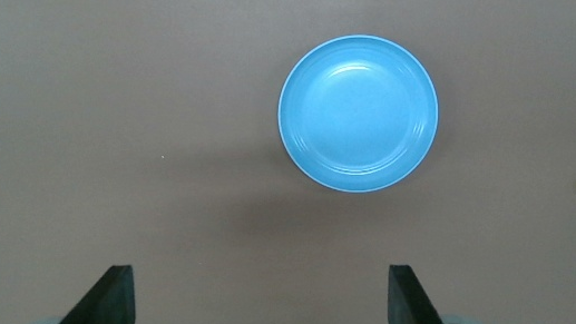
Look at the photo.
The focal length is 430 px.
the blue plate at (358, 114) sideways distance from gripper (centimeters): 9.7 right
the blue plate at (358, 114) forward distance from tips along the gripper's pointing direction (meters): 0.394
